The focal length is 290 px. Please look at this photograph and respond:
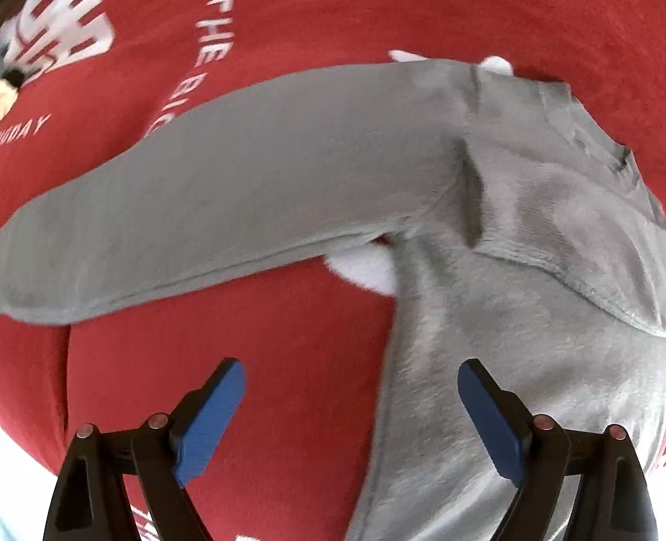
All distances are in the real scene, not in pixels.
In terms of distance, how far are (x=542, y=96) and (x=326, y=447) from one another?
33.8cm

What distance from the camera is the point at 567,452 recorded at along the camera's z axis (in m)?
0.044

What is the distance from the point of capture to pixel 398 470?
121 mm

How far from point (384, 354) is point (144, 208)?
173 mm

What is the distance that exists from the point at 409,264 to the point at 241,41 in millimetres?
258

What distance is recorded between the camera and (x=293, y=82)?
0.603 ft

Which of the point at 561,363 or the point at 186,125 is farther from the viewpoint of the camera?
the point at 186,125

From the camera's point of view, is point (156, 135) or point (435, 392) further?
point (156, 135)

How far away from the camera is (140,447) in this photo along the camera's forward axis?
0.054 metres

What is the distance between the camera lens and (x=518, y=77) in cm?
19.1

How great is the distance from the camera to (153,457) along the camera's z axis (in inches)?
2.05

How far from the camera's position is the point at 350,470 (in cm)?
13.1

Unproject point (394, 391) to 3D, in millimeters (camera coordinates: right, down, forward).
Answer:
(30, 59, 132)

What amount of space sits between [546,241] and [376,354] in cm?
14.0

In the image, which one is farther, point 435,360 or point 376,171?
point 376,171

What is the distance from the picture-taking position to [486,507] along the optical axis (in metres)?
0.116

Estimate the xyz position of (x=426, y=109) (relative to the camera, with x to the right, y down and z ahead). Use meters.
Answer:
(0.066, -0.117, 0.179)

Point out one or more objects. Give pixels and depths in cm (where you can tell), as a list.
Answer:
- red cloth (254, 336): 14.7 cm
- pale floor strip (0, 440)
- grey knit sweater (512, 336): 14.1 cm
